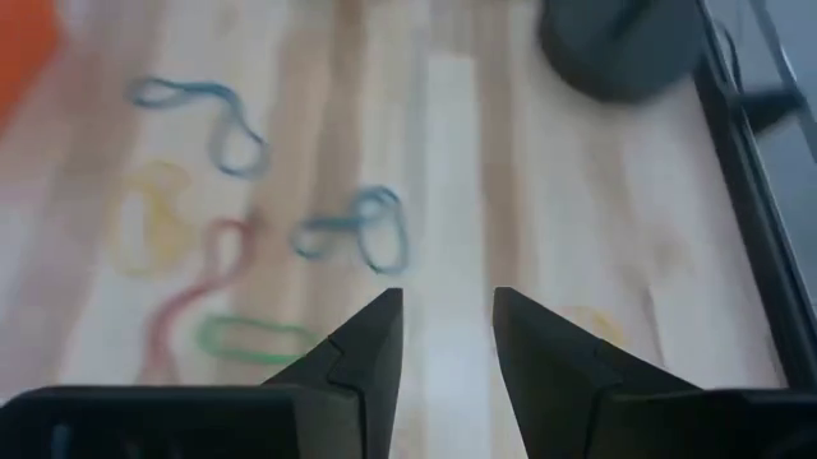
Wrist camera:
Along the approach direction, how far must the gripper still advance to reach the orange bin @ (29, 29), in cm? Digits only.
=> 23.3
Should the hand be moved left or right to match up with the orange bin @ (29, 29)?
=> left
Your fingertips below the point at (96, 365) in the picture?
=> no
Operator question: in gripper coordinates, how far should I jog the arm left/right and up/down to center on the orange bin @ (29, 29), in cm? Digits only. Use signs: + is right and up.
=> (-28.5, 8.9)
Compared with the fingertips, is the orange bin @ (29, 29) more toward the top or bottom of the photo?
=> top
